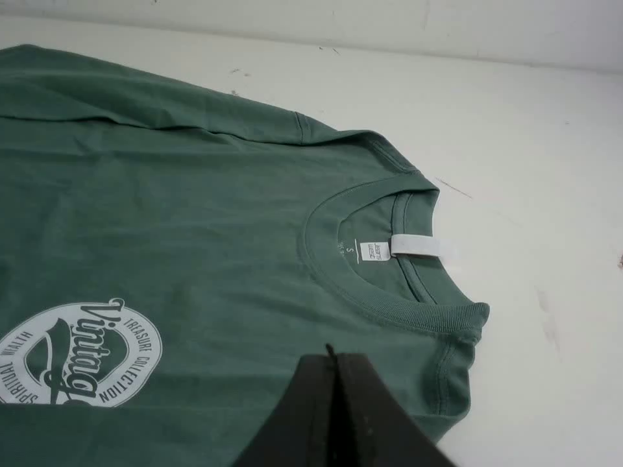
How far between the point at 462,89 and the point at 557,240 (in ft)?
0.914

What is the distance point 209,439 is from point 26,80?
409 millimetres

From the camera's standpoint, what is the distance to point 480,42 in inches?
28.79

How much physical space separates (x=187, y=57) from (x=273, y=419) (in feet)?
2.097

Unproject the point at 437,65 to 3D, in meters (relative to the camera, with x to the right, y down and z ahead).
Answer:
(0.151, -0.202, 0.709)

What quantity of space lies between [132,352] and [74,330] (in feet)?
0.124

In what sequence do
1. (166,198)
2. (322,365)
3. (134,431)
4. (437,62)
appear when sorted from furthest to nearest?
(437,62)
(166,198)
(134,431)
(322,365)

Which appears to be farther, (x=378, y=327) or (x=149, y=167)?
(x=149, y=167)

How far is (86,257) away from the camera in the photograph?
0.371 meters

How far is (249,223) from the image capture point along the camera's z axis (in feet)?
1.361

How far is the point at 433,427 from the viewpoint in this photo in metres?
0.289

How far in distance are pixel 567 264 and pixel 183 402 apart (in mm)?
270

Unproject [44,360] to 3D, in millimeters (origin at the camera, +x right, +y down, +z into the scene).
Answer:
(-135, 65, 300)

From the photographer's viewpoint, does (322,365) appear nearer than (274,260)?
Yes

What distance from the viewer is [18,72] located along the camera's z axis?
0.554 meters

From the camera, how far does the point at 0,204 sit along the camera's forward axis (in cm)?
40.8

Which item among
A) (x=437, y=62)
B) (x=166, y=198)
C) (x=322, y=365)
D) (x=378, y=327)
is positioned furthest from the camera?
(x=437, y=62)

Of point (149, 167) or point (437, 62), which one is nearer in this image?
point (149, 167)

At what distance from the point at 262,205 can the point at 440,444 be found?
0.220m

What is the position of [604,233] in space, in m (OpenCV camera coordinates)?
(0.218, 0.000, 0.437)

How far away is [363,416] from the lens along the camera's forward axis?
88 millimetres

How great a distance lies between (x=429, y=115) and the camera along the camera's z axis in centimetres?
58.8

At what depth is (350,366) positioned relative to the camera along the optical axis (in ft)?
0.350
